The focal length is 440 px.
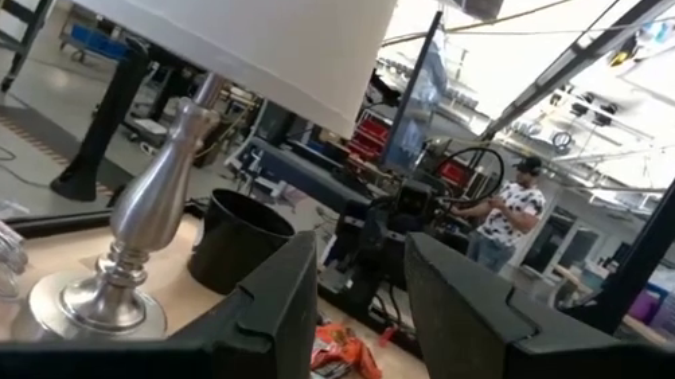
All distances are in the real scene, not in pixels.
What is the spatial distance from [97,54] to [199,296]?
15.675ft

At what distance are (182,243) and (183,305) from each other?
18.1 cm

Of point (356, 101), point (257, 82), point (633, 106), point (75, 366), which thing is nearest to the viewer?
point (75, 366)

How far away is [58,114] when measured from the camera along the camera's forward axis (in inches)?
140.58

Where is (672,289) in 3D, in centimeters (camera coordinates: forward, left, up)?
(213.8, -161.1, -48.0)

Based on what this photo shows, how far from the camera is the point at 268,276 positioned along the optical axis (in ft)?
0.262

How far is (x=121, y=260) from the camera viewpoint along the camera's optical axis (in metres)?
0.390

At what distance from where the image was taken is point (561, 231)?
431.4 cm

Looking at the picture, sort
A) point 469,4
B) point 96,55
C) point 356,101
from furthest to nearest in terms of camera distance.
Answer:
1. point 96,55
2. point 469,4
3. point 356,101

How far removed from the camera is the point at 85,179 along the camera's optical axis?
2555 millimetres

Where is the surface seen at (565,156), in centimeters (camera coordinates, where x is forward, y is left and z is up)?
(447.1, -231.6, 33.8)

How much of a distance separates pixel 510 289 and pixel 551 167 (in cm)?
495.3

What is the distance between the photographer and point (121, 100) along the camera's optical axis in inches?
96.66

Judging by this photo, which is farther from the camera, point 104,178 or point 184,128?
point 104,178

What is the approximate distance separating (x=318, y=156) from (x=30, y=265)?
3.147ft

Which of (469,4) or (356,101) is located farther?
(469,4)

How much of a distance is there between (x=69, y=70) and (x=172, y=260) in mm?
5332

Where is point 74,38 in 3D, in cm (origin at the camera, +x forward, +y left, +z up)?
(427.7, 268.5, 154.5)

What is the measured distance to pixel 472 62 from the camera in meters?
4.353

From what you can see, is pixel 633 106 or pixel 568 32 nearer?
pixel 568 32

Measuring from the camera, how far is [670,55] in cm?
353.1

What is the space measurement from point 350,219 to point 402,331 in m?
0.278

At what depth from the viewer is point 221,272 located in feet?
2.016
